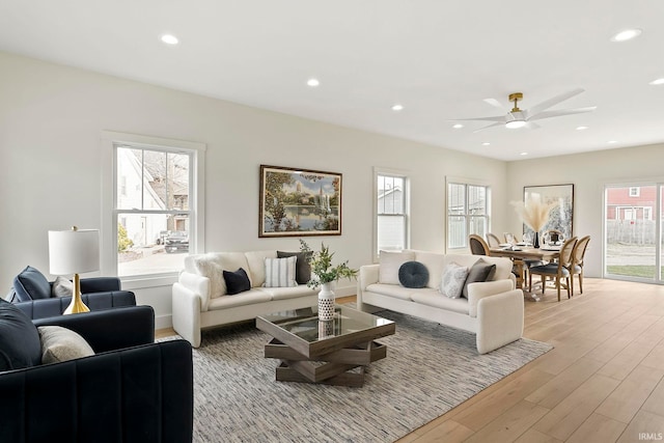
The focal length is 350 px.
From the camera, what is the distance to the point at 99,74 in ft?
12.2

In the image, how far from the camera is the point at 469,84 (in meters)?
3.87

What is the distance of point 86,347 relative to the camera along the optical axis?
66.9 inches

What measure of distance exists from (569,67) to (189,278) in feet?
14.5

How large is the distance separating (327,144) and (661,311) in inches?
212

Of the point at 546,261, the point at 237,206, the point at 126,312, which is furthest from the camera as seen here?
the point at 546,261

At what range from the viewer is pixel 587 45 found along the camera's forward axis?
2.97 metres

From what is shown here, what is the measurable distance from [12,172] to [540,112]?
5.40 metres

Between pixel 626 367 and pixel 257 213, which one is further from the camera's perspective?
pixel 257 213

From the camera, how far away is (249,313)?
3.89 m

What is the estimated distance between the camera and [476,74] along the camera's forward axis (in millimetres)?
3598

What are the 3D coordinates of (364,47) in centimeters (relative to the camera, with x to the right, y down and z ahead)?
(29, -153, 308)

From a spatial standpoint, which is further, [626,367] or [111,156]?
[111,156]

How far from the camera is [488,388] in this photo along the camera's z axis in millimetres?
2750

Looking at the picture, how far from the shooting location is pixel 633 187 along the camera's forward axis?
7.32 metres

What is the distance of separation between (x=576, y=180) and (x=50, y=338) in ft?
31.2

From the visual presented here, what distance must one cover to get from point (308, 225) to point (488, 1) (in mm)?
3654

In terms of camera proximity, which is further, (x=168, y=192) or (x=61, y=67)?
(x=168, y=192)

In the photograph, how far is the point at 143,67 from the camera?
357cm

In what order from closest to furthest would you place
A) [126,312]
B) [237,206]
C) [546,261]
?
1. [126,312]
2. [237,206]
3. [546,261]

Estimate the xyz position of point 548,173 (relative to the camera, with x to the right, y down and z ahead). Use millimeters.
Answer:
(5220, -1152, 8453)

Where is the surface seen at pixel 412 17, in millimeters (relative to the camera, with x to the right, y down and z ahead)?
(598, -1519, 2604)

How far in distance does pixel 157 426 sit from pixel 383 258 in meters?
3.56
